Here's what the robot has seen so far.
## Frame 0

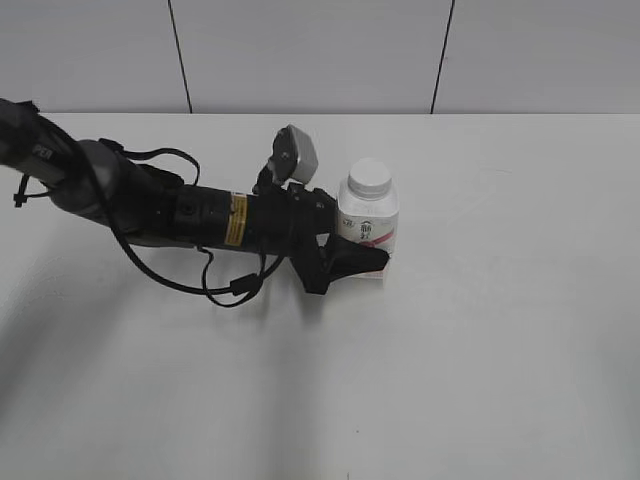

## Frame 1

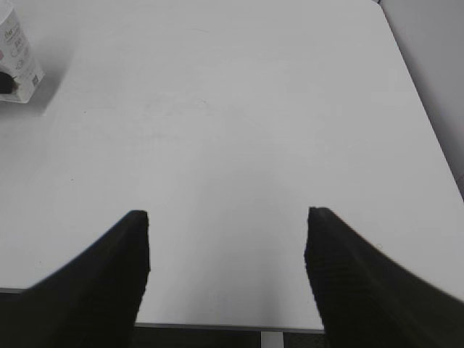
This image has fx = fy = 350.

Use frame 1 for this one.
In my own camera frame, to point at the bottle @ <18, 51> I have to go up.
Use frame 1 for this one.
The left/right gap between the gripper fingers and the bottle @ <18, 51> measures 22.9 cm left.
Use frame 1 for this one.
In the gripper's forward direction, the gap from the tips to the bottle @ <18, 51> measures 31.9 cm.
